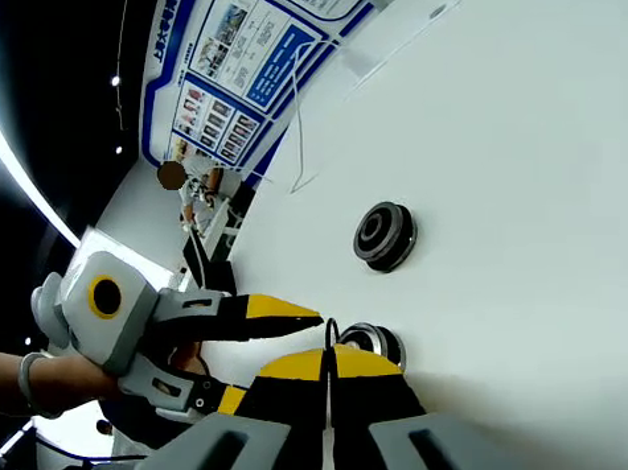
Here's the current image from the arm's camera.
If I drew a straight line from pixel (x=197, y=149) to the wheel seen at (x=376, y=343), how long would it be?
Looks like 3911 mm.
What's the range from the camera to the wheel seen at (x=376, y=343)?
I'd estimate 127 mm.
What margin of depth does pixel (x=279, y=242) have over pixel (x=438, y=231)?
Around 249 mm, I think.
